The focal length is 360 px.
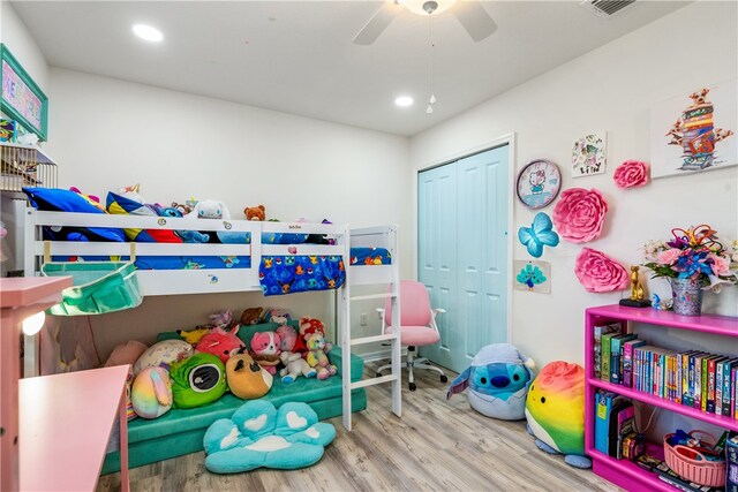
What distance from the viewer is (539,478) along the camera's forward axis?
75.1 inches

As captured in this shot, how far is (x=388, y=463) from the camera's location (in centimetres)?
205

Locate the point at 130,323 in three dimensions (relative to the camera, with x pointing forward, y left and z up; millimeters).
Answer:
(2705, 1782, -578)

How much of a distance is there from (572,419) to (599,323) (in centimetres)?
57

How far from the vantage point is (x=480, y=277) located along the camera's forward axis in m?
3.21

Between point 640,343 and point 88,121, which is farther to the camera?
point 88,121

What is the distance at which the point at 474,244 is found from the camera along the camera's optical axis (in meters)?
3.28

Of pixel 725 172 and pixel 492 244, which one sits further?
pixel 492 244

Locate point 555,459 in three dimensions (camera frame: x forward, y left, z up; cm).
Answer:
(210, -108, -124)

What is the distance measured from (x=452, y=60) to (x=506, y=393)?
2.33 m

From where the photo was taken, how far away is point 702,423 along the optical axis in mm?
1888

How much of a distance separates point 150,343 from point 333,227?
1713mm

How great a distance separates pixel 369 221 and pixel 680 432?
282cm

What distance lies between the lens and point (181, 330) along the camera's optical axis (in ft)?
9.34

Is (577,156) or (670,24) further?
(577,156)

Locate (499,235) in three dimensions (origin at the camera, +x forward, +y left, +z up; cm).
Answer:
(302, -109, 9)

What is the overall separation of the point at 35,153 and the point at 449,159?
9.84ft

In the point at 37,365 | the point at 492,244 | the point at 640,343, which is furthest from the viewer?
the point at 492,244

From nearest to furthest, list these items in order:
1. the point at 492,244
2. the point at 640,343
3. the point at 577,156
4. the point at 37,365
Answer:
the point at 37,365, the point at 640,343, the point at 577,156, the point at 492,244

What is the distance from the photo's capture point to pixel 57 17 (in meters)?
1.99

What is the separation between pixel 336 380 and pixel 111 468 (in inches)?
54.0

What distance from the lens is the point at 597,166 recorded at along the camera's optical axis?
232 cm

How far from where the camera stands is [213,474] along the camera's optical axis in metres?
1.94
